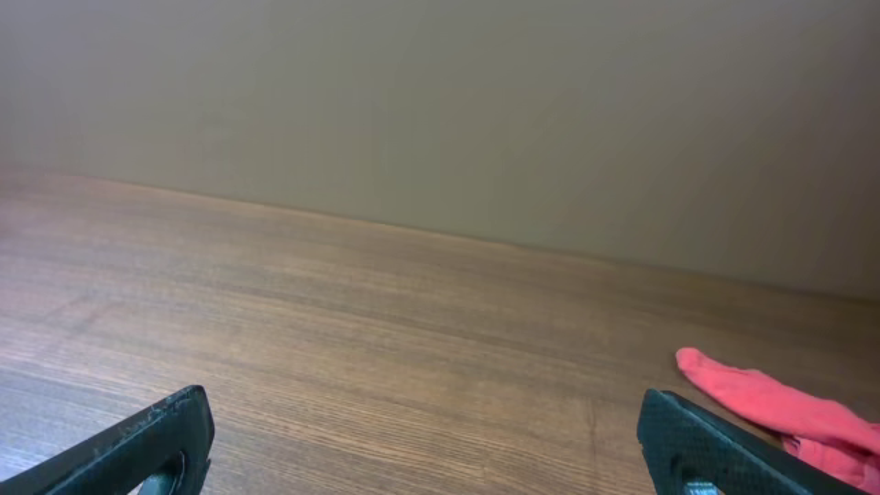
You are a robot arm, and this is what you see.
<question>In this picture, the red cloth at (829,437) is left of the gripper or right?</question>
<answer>right</answer>
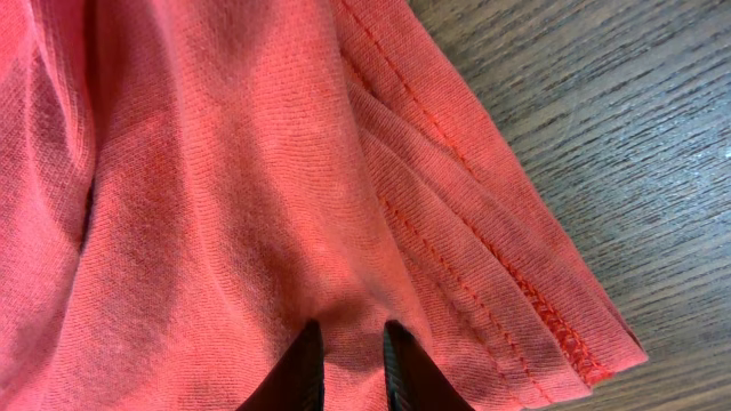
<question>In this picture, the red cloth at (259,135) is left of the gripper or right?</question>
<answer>left</answer>
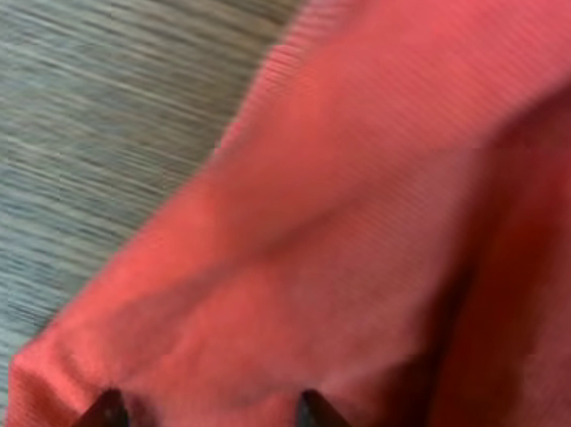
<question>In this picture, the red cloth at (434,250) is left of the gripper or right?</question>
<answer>right</answer>
